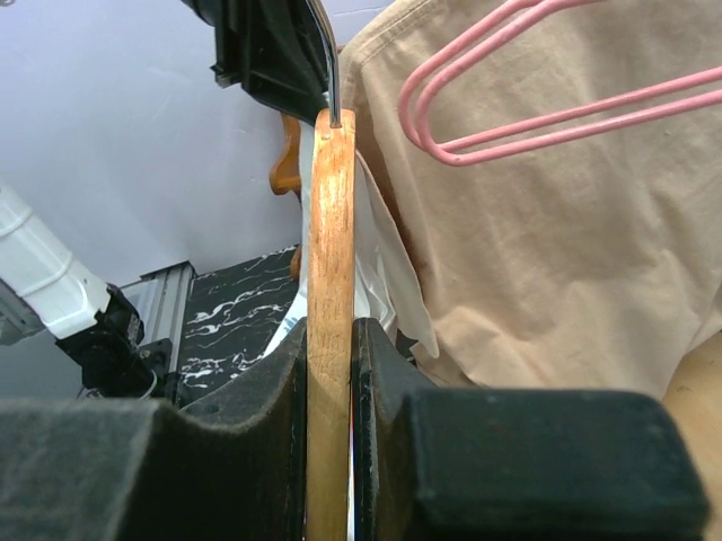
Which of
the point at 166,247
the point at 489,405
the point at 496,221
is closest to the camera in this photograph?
the point at 489,405

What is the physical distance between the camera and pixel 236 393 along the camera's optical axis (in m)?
0.081

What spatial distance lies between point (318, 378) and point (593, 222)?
11.55 inches

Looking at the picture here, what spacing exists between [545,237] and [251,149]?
55.4 cm

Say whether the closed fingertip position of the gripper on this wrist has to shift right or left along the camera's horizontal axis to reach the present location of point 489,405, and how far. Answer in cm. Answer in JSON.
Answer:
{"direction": "right", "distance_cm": 1.8}

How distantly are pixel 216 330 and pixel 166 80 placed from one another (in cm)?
38.2

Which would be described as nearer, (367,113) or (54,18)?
(367,113)

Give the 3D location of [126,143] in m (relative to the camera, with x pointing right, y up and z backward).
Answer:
(-0.372, 0.208, -0.698)

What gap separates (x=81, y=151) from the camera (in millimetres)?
691

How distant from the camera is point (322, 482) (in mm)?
101

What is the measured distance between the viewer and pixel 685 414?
15.63 inches

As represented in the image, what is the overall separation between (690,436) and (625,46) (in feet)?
1.069

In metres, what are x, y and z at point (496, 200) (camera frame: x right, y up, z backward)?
(0.093, 0.051, -0.305)

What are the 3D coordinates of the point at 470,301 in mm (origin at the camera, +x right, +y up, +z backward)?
(86, -21, -350)

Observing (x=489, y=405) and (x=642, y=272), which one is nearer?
(x=489, y=405)

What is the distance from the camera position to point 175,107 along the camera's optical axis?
0.682 meters

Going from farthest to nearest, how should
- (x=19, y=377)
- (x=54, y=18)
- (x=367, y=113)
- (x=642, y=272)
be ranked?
(x=19, y=377)
(x=54, y=18)
(x=642, y=272)
(x=367, y=113)

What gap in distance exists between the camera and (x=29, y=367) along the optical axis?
0.696 m

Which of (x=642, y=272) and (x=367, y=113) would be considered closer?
(x=367, y=113)

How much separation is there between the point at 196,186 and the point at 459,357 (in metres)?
0.586

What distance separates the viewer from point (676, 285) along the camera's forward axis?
351 millimetres

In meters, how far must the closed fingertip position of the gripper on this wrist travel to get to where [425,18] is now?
0.188

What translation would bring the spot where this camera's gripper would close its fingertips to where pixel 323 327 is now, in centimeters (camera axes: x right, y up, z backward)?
(-0.1, 0.5, 4.6)

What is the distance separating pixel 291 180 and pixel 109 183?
0.328m

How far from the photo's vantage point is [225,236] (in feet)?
2.693

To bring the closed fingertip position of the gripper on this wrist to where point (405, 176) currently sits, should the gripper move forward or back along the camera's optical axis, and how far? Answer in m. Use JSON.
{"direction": "forward", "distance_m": 0.129}

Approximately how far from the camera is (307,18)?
31.6cm
